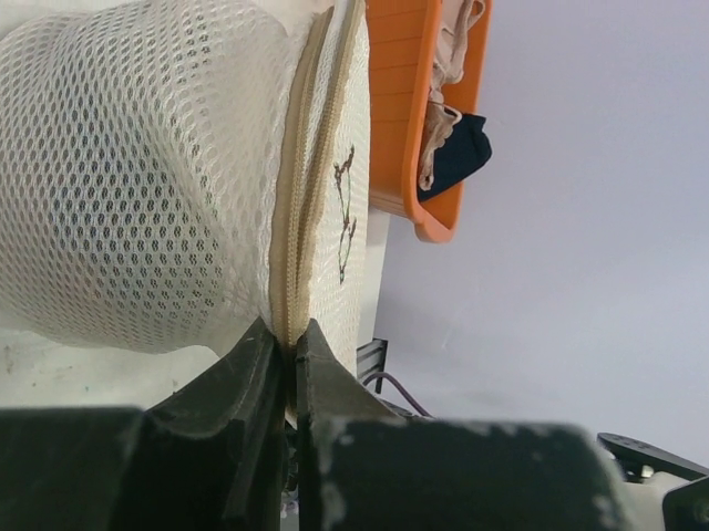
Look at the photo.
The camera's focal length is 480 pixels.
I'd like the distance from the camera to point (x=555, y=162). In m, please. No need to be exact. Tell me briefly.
Along the camera's viewing axis, point (x=555, y=162) is 0.72 meters out.
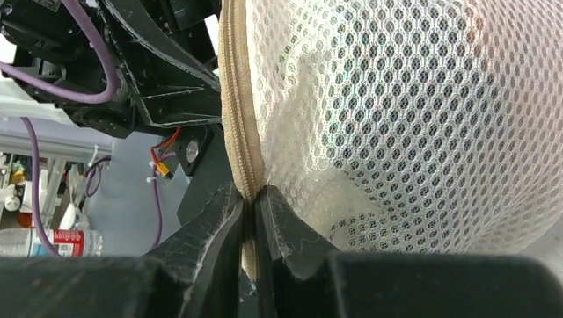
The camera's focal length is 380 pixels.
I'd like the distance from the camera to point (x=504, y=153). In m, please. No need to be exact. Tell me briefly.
Along the camera's viewing axis, point (x=504, y=153) is 0.14 meters out.
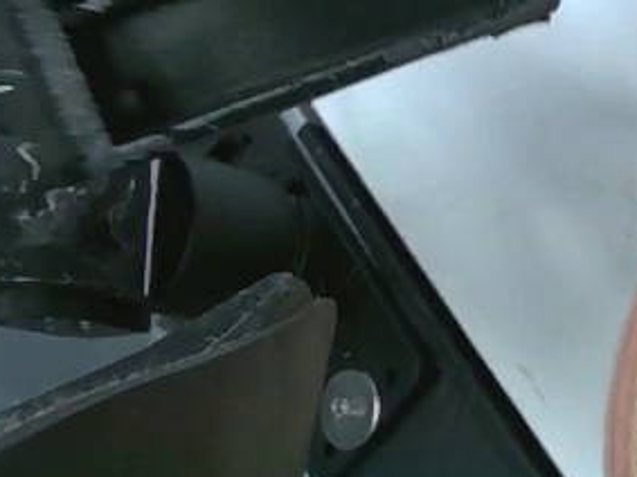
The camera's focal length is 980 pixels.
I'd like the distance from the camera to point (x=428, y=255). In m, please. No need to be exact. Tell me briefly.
Along the camera's viewing axis, point (x=428, y=255) is 0.37 meters out.
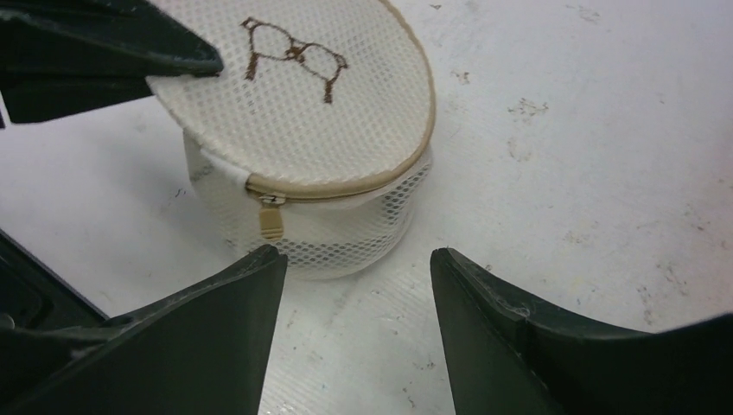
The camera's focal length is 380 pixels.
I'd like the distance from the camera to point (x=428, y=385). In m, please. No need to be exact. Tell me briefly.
Along the camera's viewing axis, point (x=428, y=385) is 0.27 meters out.
